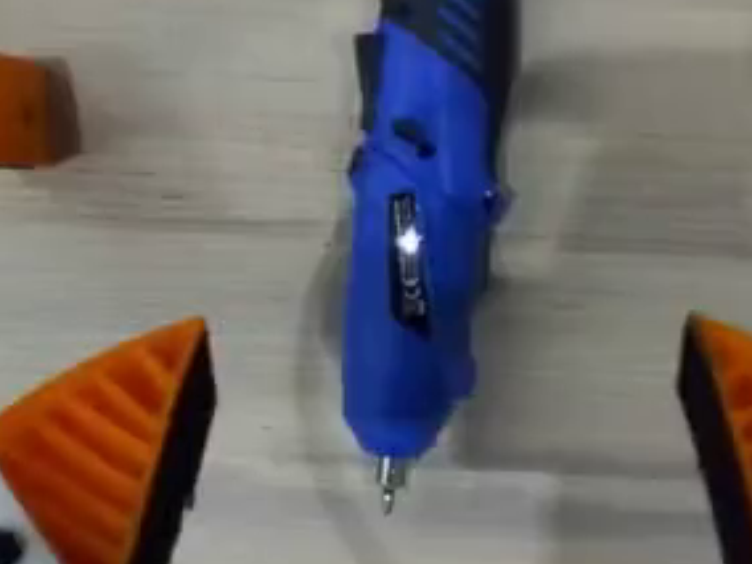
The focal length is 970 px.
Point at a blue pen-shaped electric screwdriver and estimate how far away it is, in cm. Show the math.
Position in the image: (435, 54)
Edges: (352, 188), (505, 195)
Size in pixels = sqrt((505 - 352)^2 + (195 - 188)^2) = 153 px
Actual size: about 5.4 cm
Depth = focal length * actual size / size in pixels = 970 * 5.4 / 153 = 34.2 cm
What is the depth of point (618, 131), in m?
0.364
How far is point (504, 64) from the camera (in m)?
0.337
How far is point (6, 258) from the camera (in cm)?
37.9
